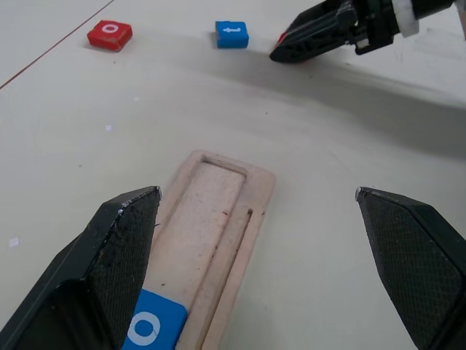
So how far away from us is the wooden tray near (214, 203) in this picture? 175 millimeters
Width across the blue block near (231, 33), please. 29 millimeters
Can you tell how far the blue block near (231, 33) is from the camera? 265 millimeters
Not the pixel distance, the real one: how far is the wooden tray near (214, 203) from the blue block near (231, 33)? 176 millimeters
